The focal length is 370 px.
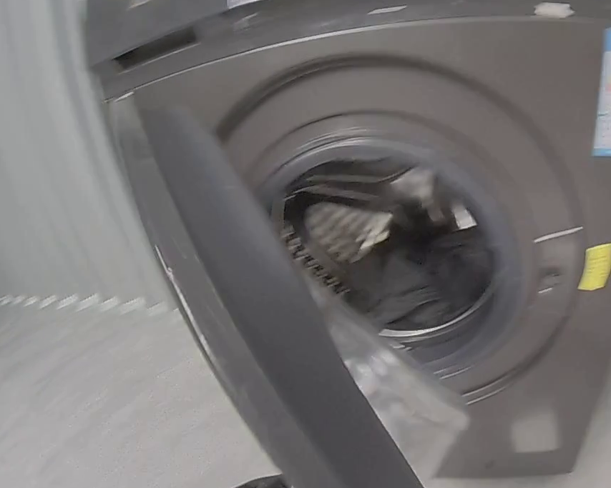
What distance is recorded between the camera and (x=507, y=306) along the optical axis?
36.4cm

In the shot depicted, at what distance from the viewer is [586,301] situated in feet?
1.042

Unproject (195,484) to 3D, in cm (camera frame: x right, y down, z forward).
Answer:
(-28.3, 51.3, 76.4)

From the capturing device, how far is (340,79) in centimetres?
32.5

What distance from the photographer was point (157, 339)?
1.338 m

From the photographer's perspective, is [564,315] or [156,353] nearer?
[564,315]

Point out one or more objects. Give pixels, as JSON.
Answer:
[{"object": "door", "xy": [270, 345]}]

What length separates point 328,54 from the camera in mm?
314

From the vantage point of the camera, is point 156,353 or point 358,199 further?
point 156,353

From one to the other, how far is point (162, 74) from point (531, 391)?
575 millimetres

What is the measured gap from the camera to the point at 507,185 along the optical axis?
0.309 meters

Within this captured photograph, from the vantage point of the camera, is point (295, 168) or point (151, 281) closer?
point (295, 168)

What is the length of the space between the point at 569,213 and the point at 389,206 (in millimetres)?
391

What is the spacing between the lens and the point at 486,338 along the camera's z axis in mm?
400

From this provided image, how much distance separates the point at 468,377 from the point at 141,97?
515 millimetres

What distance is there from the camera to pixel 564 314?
33.9 cm

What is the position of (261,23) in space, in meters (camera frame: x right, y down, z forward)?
(-0.049, -0.190, 0.319)

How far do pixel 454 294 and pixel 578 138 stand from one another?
34.3cm
